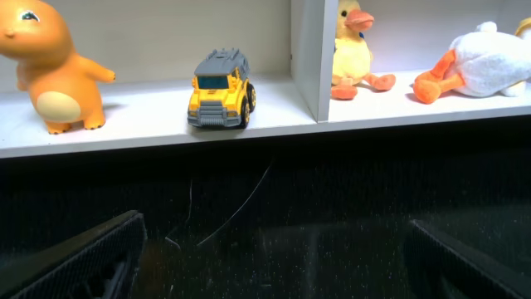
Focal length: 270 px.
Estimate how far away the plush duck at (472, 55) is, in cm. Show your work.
True size ≈ 7.4 cm
Opposite edges: (470, 33), (476, 96)
Size in pixels = √((476 - 470)² + (96 - 33)²) = 63 px
Distance from the camera = focal length · true size / size in pixels = 270 · 7.4 / 63 = 31.7 cm
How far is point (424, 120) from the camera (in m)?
0.307
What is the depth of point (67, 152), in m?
0.297
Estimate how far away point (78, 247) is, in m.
0.073
